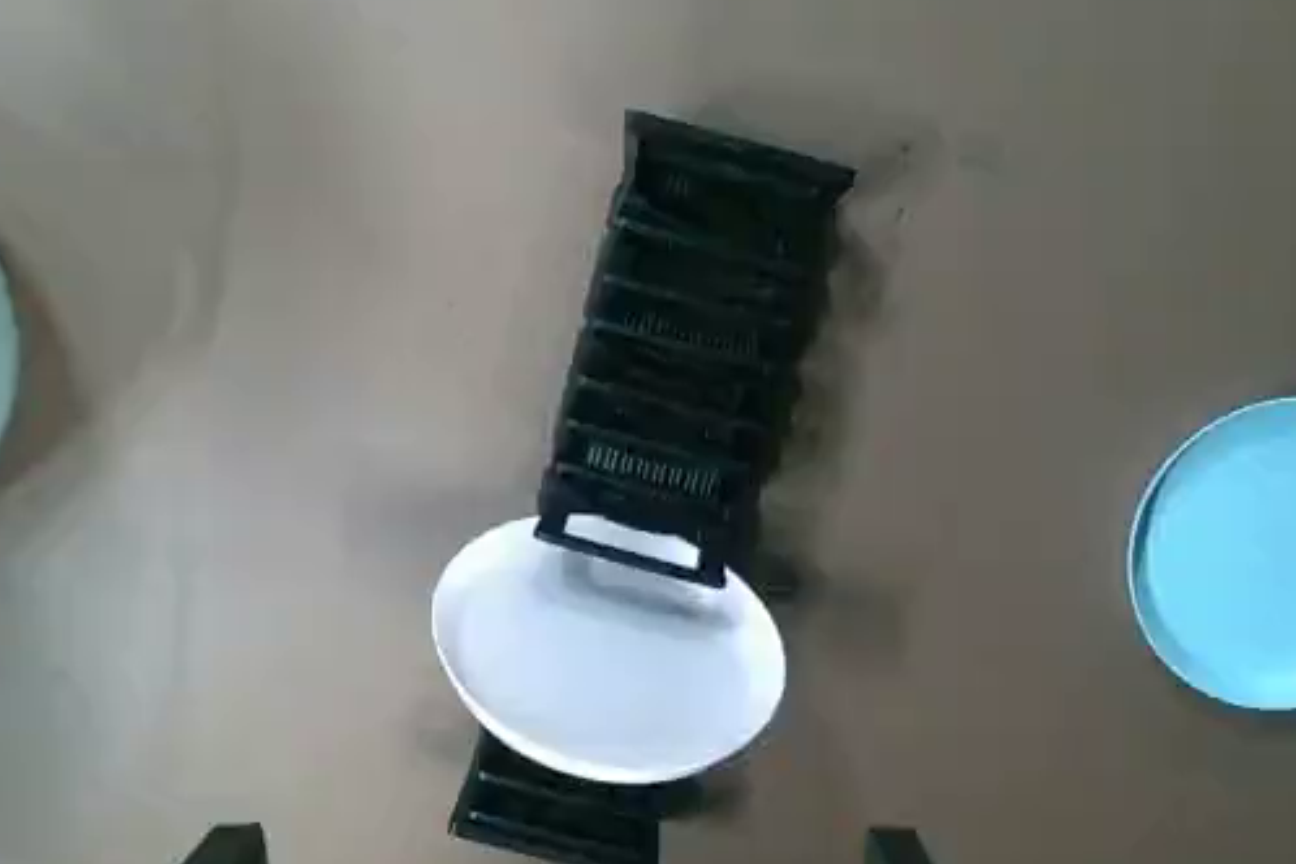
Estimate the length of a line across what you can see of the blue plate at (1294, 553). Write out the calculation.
Actual span: about 18.6 cm
Edge pixels: (1290, 396), (1290, 709)
Span in the image = 709 - 396 = 313 px
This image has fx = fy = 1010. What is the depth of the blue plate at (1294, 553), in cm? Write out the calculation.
Distance from the camera = focal length * actual span / span in the image = 1010 * 18.6 / 313 = 60.0 cm
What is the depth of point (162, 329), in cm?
59.9
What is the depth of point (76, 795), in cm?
64.0
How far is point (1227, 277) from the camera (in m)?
0.574
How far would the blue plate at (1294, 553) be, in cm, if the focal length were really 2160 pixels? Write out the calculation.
Distance from the camera = focal length * actual span / span in the image = 2160 * 18.6 / 313 = 128.4 cm
